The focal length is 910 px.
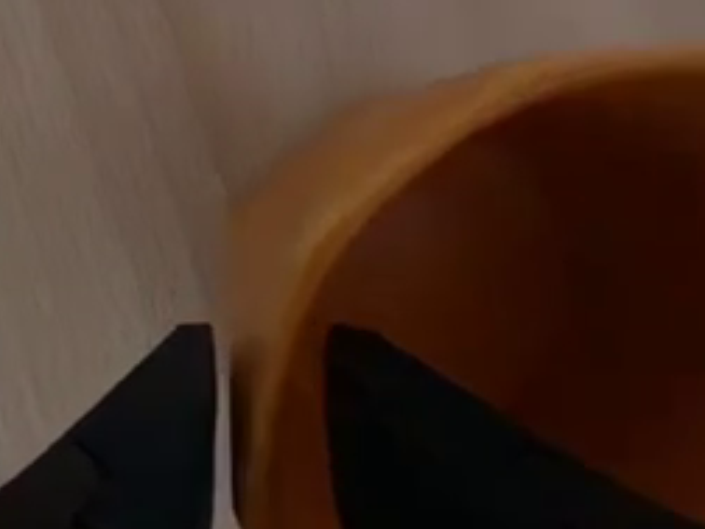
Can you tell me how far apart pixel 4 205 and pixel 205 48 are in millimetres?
53

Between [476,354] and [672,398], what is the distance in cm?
3.9

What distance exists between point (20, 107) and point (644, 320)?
126mm

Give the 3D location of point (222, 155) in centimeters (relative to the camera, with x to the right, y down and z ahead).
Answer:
(-2.7, -2.3, 18.7)

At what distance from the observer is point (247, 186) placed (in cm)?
18.9

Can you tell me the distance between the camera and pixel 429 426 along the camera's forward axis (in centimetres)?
8.0

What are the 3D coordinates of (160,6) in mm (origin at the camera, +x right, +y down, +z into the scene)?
(-39, -52, 177)

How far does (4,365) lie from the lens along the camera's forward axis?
186mm

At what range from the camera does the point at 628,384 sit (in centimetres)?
17.6

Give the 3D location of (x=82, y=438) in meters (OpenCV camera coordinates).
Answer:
(-0.022, 0.014, 0.072)

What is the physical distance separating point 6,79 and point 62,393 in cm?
6.8

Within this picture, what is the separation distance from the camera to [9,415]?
18.9 cm

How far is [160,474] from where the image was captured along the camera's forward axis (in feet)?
0.221

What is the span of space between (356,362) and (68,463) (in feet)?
0.115

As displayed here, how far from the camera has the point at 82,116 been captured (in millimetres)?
178

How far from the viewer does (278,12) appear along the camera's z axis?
18.3cm

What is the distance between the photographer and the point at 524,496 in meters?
0.068
